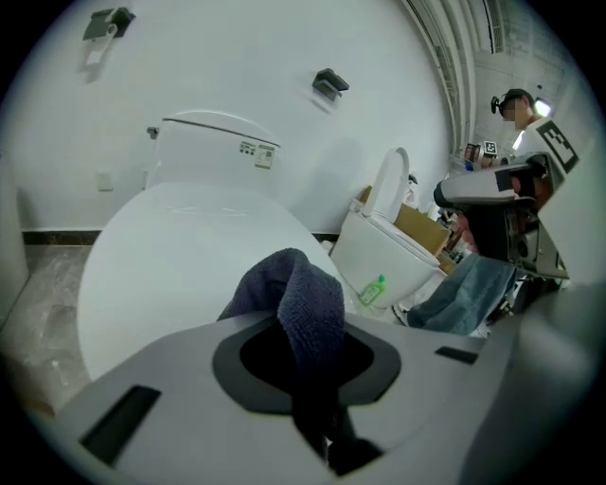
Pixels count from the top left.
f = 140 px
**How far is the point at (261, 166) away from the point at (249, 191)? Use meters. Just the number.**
0.091

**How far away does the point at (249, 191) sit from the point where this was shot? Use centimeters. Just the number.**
43.1

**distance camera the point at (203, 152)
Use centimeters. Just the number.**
30.6

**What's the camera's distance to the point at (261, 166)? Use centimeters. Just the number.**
41.5

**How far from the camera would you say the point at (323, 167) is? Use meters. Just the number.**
0.886

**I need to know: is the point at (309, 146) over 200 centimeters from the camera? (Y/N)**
N

